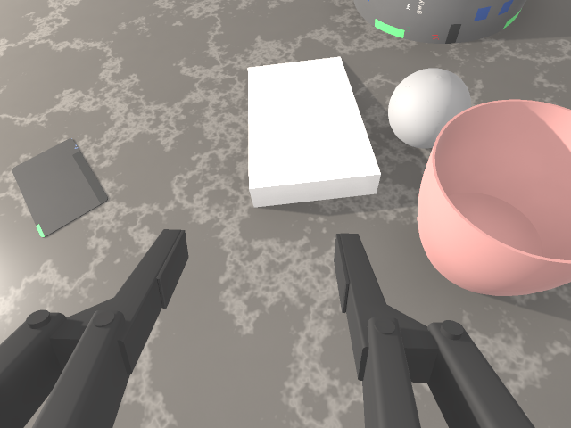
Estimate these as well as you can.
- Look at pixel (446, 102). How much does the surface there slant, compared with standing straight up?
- 52°
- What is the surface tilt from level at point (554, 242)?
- 70°
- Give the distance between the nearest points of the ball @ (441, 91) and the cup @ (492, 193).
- 0.9 inches
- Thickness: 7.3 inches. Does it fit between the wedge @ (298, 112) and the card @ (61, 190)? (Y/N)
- N
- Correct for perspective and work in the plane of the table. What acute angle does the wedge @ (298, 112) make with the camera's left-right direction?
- 85°
